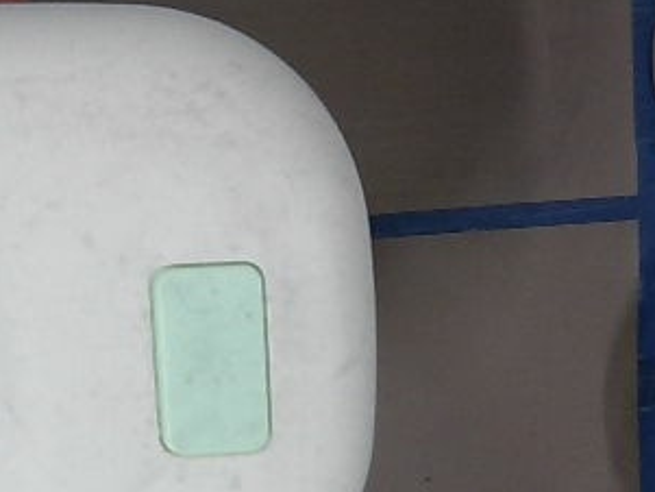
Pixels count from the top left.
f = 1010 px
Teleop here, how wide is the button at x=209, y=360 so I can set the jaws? About 2.5 centimeters
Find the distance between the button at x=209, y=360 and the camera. About 22.6 centimeters
